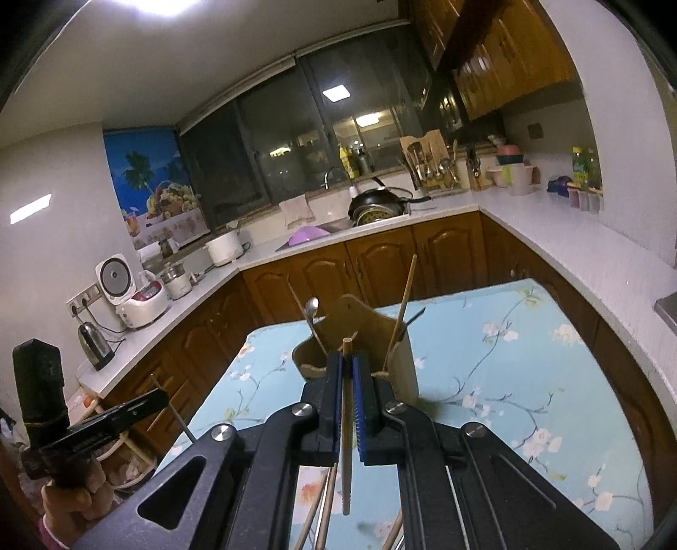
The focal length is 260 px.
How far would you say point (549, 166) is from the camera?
2.969 ft

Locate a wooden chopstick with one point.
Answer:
[347,466]

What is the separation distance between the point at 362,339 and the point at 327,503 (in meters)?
0.220

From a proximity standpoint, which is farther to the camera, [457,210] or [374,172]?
[374,172]

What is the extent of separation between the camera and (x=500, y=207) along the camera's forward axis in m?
0.881

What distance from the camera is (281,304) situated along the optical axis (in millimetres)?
1507

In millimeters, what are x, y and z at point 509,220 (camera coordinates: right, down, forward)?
(554, -231, 719)

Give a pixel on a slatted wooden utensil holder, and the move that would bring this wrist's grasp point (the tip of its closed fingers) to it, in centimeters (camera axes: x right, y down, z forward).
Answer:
(404, 372), offset (7.2, 6.2, 16.2)

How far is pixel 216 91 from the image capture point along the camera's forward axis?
149.6cm

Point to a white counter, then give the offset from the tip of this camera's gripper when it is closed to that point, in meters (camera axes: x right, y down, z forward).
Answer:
(550, 229), offset (0.602, -0.212, 0.433)

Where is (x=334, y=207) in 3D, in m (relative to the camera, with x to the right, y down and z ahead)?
(-0.057, -0.543, 1.679)

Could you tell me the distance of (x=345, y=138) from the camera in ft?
5.414

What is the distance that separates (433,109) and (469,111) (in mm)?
294

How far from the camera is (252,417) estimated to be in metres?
0.407

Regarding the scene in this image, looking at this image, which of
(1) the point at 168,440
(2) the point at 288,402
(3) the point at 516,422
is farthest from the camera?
(1) the point at 168,440

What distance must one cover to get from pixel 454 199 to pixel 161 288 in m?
1.596

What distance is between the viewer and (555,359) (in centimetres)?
28.7

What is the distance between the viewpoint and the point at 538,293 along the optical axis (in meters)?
0.430

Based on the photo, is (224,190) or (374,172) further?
(224,190)

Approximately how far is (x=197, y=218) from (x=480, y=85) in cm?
226.2
